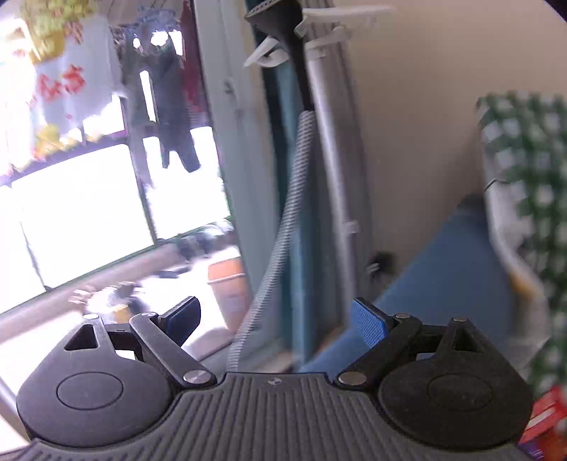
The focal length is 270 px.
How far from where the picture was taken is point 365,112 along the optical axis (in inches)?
28.46

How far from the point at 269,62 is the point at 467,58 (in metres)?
0.509

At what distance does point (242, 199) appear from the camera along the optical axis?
83.8 cm

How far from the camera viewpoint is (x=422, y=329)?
8.6 centimetres

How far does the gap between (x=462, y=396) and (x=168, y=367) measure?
0.078 metres

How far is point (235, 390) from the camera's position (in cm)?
5.5

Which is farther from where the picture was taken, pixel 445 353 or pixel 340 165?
pixel 340 165

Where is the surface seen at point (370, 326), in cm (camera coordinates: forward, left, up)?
(11.1, -4.3, -4.1)

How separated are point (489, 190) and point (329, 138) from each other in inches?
13.62

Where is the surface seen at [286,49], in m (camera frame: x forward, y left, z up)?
(0.441, -0.021, 0.383)

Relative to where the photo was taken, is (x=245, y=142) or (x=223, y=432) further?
(x=245, y=142)

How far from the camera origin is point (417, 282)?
284 millimetres

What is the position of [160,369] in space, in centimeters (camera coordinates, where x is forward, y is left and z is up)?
(6.6, 3.5, -3.9)

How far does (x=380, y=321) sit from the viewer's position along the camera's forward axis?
4.01 inches

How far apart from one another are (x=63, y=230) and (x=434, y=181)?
1.605m

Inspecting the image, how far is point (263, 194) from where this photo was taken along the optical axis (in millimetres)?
816

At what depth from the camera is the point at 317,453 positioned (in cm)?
3.6

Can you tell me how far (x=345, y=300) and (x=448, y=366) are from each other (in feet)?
2.110

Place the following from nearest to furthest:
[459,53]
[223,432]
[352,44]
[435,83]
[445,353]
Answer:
[223,432] → [445,353] → [459,53] → [435,83] → [352,44]

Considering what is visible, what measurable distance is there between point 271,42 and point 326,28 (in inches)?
4.93

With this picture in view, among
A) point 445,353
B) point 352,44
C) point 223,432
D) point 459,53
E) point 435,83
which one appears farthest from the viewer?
point 352,44

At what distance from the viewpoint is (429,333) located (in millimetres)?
81
